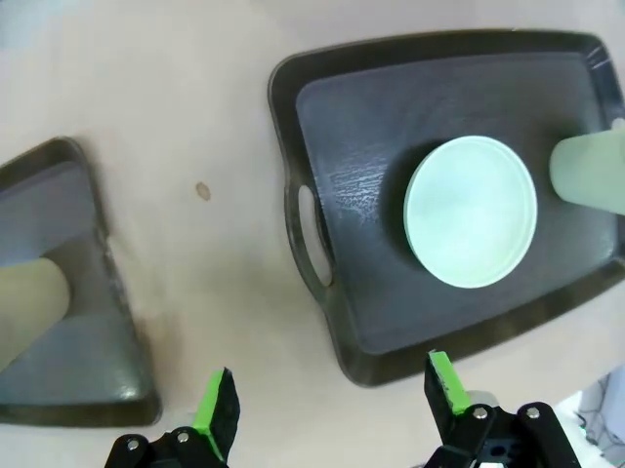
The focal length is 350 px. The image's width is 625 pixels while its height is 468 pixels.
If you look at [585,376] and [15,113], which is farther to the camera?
[585,376]

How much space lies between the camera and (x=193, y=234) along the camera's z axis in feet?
0.942

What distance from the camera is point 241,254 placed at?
297 millimetres

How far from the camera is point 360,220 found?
0.301m

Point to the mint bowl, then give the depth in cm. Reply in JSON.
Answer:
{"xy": [471, 210], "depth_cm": 28.8}

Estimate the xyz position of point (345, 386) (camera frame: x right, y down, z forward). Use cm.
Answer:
(3.9, 14.6, 33.6)

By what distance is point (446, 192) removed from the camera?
28.5 cm

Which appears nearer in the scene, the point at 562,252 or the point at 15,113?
the point at 15,113

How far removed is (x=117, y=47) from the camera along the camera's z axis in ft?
0.808

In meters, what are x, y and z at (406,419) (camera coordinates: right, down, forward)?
(0.114, 0.205, 0.361)

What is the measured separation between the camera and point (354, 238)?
0.992ft

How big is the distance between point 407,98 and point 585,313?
0.398m

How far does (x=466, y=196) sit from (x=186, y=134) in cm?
24.4

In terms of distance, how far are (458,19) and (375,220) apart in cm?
22.7

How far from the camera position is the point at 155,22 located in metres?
0.248

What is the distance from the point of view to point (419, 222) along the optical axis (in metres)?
0.286

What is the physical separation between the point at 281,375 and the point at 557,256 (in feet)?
1.087
